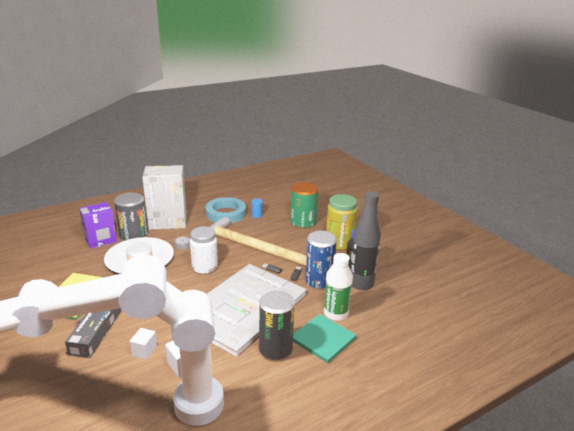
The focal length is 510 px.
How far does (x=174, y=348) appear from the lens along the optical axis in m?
0.92

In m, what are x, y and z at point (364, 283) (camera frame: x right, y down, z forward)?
(0.176, 0.155, 1.158)

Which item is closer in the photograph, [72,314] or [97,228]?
[72,314]

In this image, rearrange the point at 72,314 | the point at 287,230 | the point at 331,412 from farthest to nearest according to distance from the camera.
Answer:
1. the point at 287,230
2. the point at 331,412
3. the point at 72,314

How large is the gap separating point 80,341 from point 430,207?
3.432 feet

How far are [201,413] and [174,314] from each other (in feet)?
0.64

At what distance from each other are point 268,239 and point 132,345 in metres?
0.50

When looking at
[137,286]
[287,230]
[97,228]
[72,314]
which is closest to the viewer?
[137,286]

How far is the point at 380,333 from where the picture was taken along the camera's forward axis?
3.411ft

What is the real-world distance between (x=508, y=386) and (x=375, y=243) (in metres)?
0.38

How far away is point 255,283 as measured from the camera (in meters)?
1.15

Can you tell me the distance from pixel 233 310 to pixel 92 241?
17.95 inches

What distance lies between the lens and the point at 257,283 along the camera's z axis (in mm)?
1154

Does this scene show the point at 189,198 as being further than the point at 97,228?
Yes

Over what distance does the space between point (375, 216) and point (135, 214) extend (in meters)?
0.61

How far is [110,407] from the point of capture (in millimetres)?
858

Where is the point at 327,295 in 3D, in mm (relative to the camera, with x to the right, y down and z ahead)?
(85, 167, 1059)

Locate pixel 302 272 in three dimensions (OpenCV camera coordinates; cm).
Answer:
(3.7, 13.8, 122.1)

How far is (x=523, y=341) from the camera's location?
1032 mm

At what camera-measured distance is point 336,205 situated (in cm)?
125.6

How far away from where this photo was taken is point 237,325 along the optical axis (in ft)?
3.37

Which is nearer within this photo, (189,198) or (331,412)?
(331,412)

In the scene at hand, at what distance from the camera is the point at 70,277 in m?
1.12
